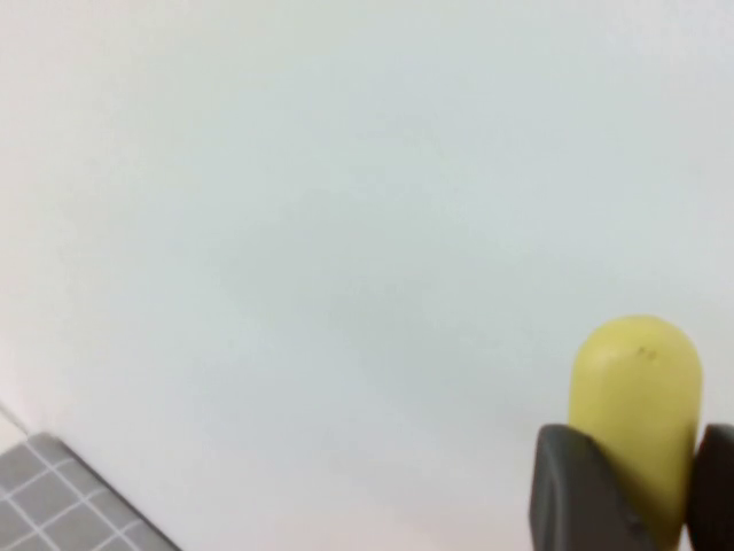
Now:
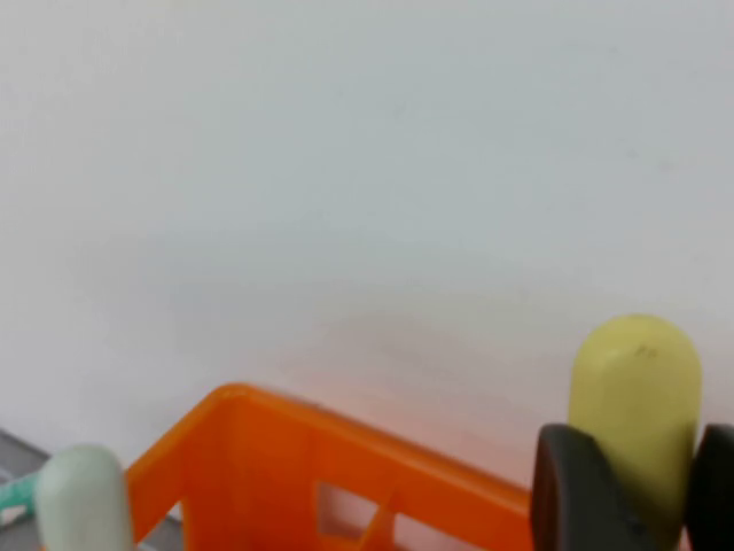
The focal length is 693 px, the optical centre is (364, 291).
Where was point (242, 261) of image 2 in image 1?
[394, 510]
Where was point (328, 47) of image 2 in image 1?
[470, 420]
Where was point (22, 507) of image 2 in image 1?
out of view
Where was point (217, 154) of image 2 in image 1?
[388, 445]
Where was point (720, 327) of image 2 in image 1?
out of view
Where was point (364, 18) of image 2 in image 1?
[495, 415]
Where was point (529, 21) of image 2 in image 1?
hidden
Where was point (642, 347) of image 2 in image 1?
moved
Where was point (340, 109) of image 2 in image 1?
[473, 454]
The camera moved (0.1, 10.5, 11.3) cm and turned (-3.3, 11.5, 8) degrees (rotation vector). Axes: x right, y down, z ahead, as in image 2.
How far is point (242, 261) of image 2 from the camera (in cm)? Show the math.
Match in image 1: (394, 510)
Lens distortion: small
Without the rotation = (394, 510) rotated by (3.3, -11.5, -8) degrees = (282, 472)
Parallax in y = 472 - 261 = 211 px
Pixels from centre = 472 - 291 = 181 px
Depth = (focal length * move down - pixels from centre * move ahead) / parallax = (693 * 10.5 - 181 * 11.3) / 211 = (7276.5 - 2045.3) / 211 = 5231.2 / 211 = 24.8 cm
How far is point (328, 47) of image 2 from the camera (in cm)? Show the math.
Match in image 1: (470, 420)
Lens distortion: small
Without the rotation = (470, 420) rotated by (3.3, -11.5, -8) degrees = (344, 372)
Parallax in y = 372 - 47 = 325 px
Pixels from centre = 372 - 291 = 81 px
Depth = (focal length * move down - pixels from centre * move ahead) / parallax = (693 * 10.5 - 81 * 11.3) / 325 = (7276.5 - 915.3) / 325 = 6361.2 / 325 = 19.6 cm
